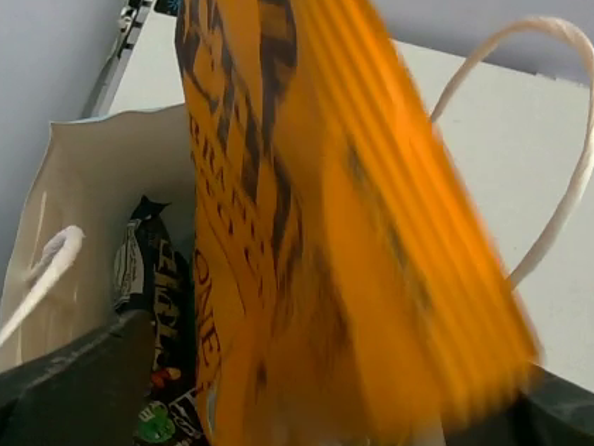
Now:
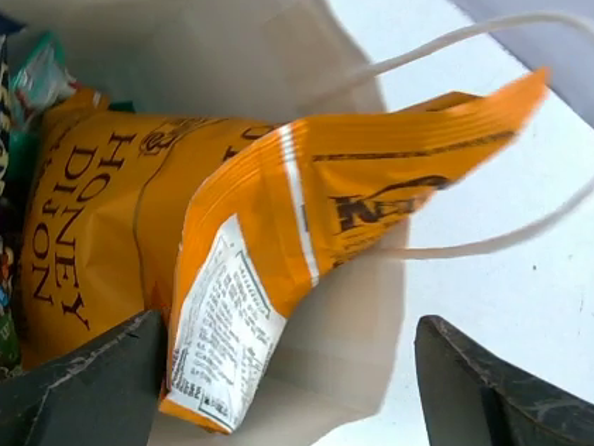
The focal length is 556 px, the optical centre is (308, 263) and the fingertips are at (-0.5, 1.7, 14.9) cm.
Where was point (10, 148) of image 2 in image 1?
[179, 302]
